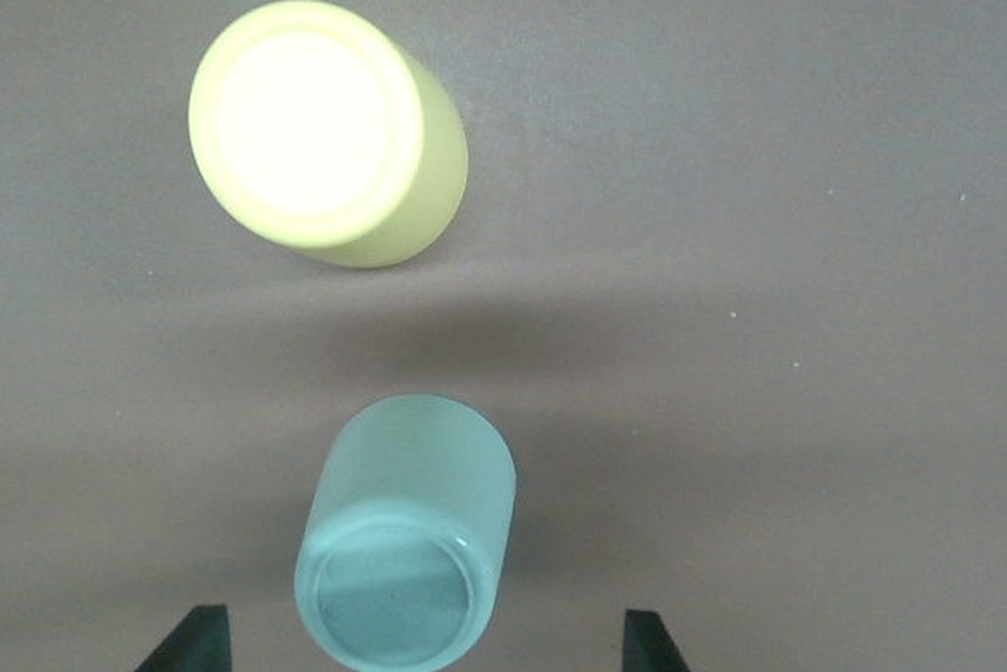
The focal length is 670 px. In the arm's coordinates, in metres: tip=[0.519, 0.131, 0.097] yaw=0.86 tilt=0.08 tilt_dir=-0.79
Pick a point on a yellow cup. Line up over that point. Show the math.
Yellow cup: pixel (327, 130)
Where the gripper would land: (437, 586)
Error right in the picture ≈ -0.023 m
Error up in the picture ≈ 0.119 m
Picture right, in the arm's axes = (cos(yaw), sin(yaw)) = (cos(0.86), sin(0.86)) = (0.652, 0.758)
Picture up, in the arm's axes = (-sin(yaw), cos(yaw)) = (-0.758, 0.652)
Move = error right · picture right + error up · picture up = -0.023 · (0.652, 0.758) + 0.119 · (-0.758, 0.652) = (-0.105, 0.060) m
New position = tip + move = (0.519, 0.131) + (-0.105, 0.060) = (0.414, 0.191) m
Distance to move = √((-0.105)² + 0.060²) = 0.121 m
Lined up to begin with (within 0.02 m)? 0.121 ≥ 0.02, so no
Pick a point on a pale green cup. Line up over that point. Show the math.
Pale green cup: pixel (406, 538)
Where the gripper would land: (437, 586)
Error right in the picture ≈ -0.008 m
Error up in the picture ≈ 0.014 m
Picture right, in the arm's axes = (cos(yaw), sin(yaw)) = (cos(0.86), sin(0.86)) = (0.652, 0.758)
Picture up, in the arm's axes = (-sin(yaw), cos(yaw)) = (-0.758, 0.652)
Move = error right · picture right + error up · picture up = -0.008 · (0.652, 0.758) + 0.014 · (-0.758, 0.652) = (-0.016, 0.003) m
New position = tip + move = (0.519, 0.131) + (-0.016, 0.003) = (0.503, 0.134) m
Distance to move = √((-0.016)² + 0.003²) = 0.016 m
Lined up to begin with (within 0.02 m)? 0.016 < 0.02, so yes
